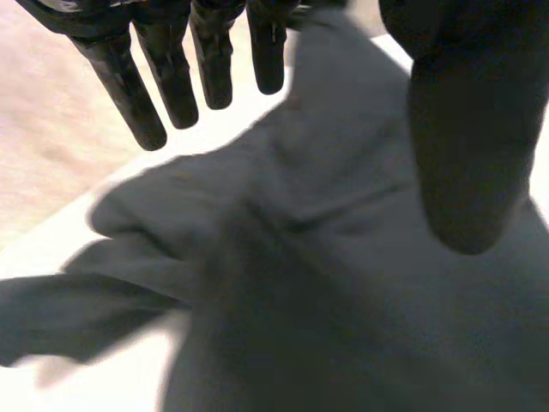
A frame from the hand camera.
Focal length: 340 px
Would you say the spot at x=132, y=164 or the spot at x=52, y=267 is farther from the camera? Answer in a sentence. The spot at x=132, y=164 is farther.
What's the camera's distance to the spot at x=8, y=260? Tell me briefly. Somewhere near 57.7 centimetres.
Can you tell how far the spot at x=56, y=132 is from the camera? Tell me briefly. Somewhere near 67.5 centimetres.
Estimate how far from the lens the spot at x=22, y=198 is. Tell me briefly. Approximately 65.0 centimetres.
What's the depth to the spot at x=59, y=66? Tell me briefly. Roughly 66.4 centimetres from the viewpoint.
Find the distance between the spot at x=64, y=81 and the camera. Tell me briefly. Maybe 67.3 centimetres.
